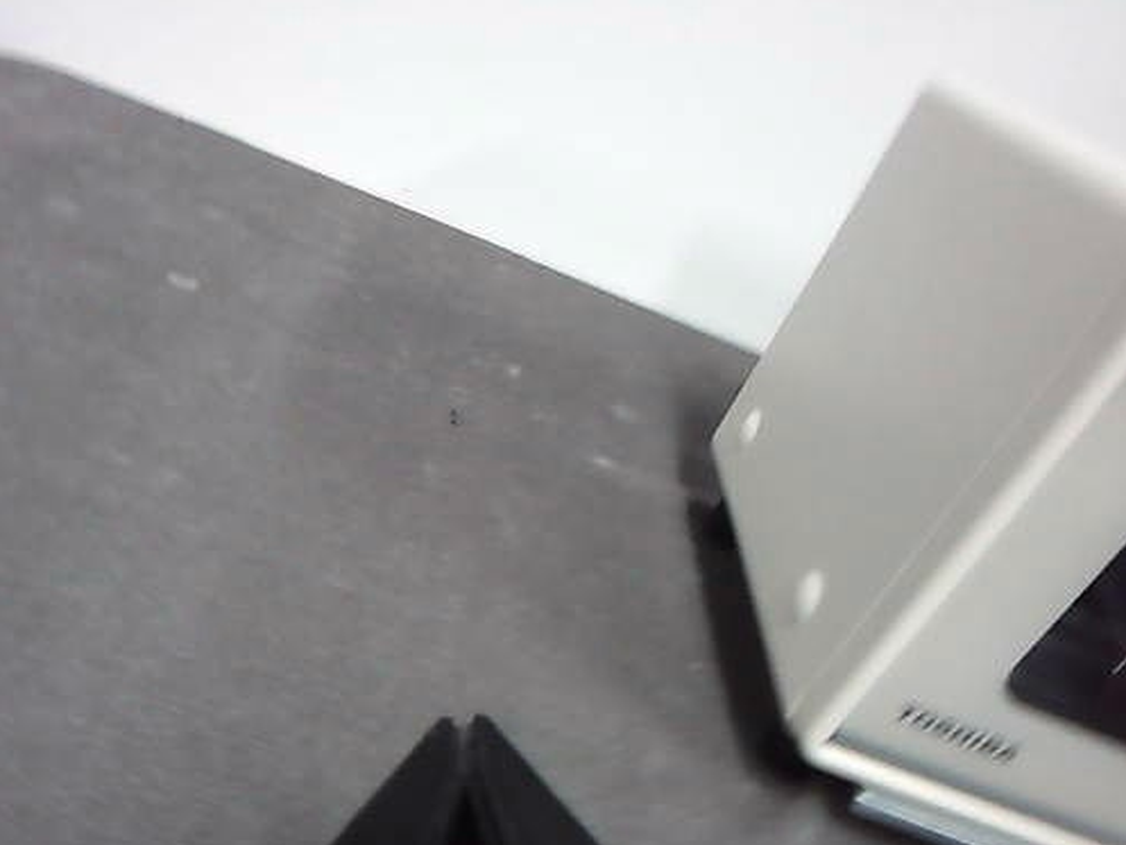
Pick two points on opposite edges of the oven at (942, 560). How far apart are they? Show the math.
True size: about 27.0 cm
Endpoints: (942, 96), (942, 841)
Size in pixels = 841 - 96 = 745 px
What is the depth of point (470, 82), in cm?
65.4
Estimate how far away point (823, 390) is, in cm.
39.5
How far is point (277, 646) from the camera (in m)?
0.309
